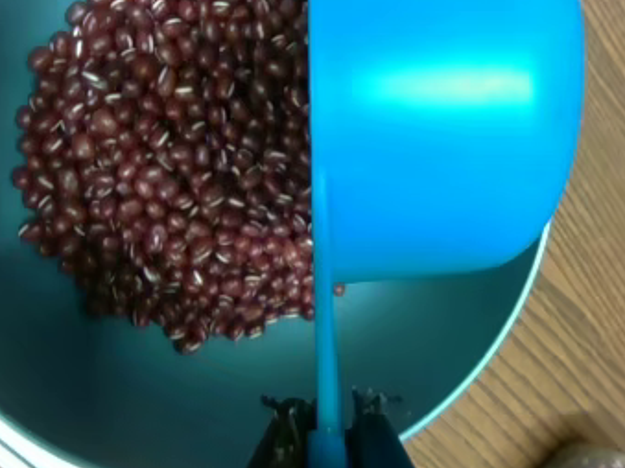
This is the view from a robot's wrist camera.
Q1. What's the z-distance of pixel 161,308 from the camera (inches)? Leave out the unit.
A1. 7.7

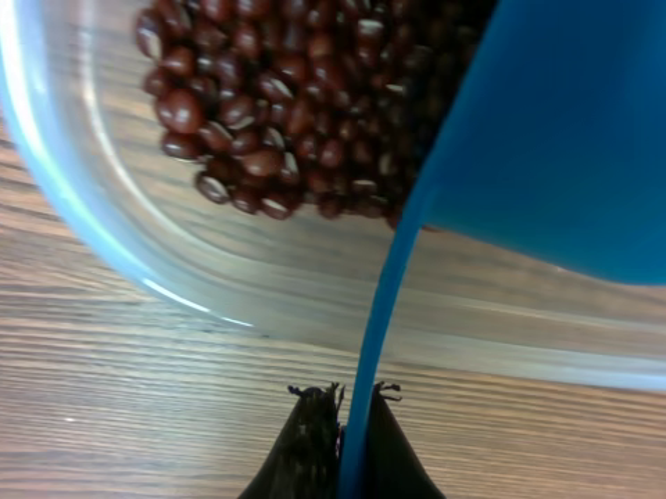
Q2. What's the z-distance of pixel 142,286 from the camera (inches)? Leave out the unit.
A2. 6.5

